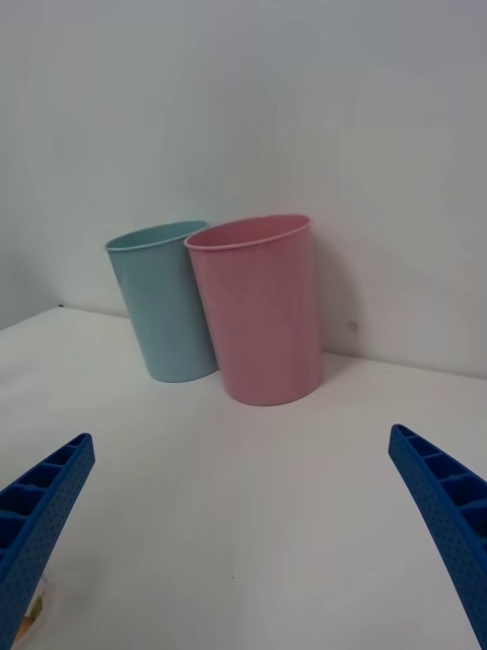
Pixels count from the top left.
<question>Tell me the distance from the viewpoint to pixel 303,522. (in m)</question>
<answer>0.366 m</answer>
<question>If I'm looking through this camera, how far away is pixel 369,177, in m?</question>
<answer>0.493 m</answer>
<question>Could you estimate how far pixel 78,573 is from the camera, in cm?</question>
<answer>35.7 cm</answer>
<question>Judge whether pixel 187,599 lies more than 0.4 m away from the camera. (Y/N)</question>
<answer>N</answer>
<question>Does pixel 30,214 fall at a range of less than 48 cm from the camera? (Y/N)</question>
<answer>N</answer>
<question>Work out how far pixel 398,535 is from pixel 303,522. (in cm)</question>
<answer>8.1 cm</answer>
